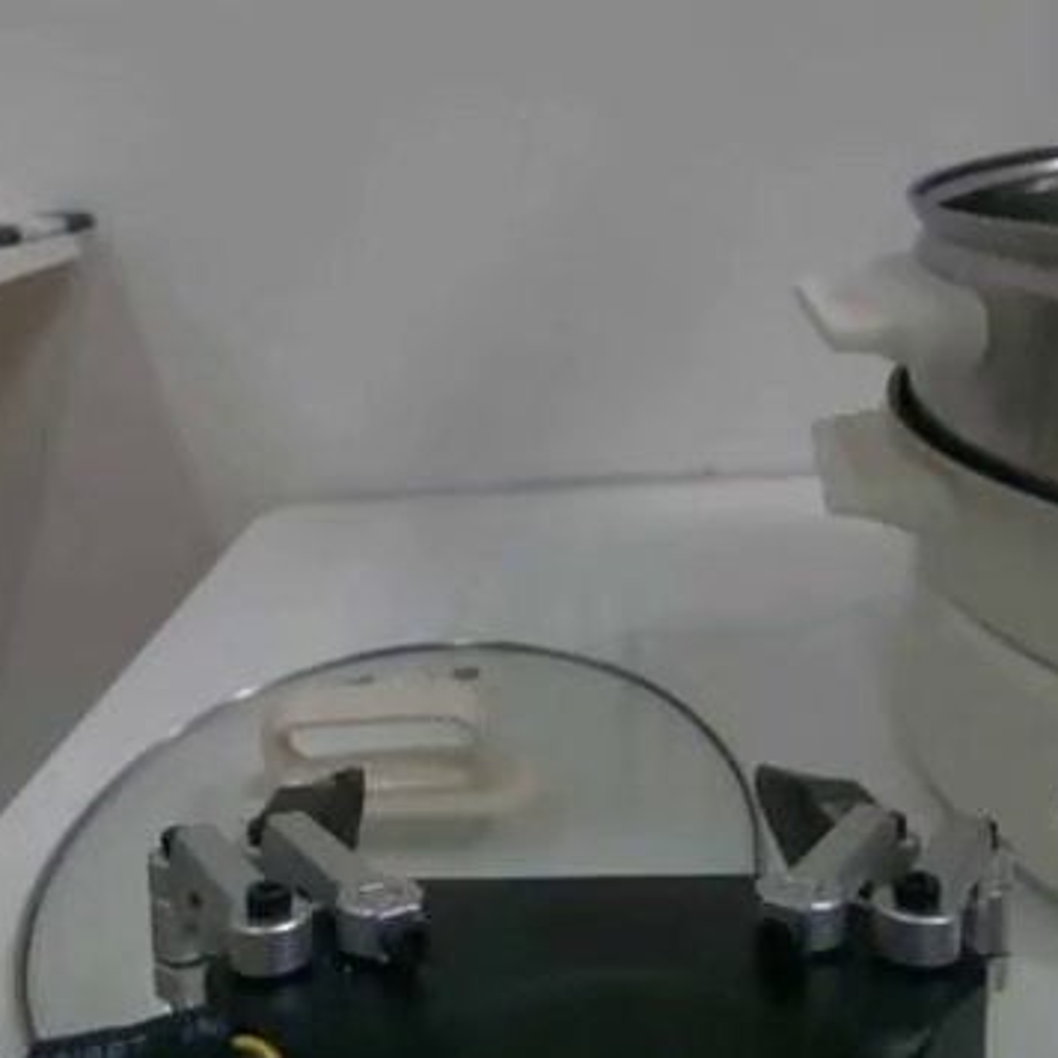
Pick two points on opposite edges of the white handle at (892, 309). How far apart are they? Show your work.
Real size ≈ 5.7 cm
Edges: (802, 305), (983, 314)
Size in the image = sqrt((983 - 802)^2 + (314 - 305)^2) = 181 px
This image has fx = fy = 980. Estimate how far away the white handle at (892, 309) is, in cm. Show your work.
Depth = focal length * real size / size in the image = 980 * 5.7 / 181 = 30.9 cm
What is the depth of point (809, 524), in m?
0.61
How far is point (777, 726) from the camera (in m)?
0.43
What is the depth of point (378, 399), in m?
0.70
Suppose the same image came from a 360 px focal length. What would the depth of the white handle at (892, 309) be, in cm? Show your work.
Depth = focal length * real size / size in the image = 360 * 5.7 / 181 = 11.3 cm
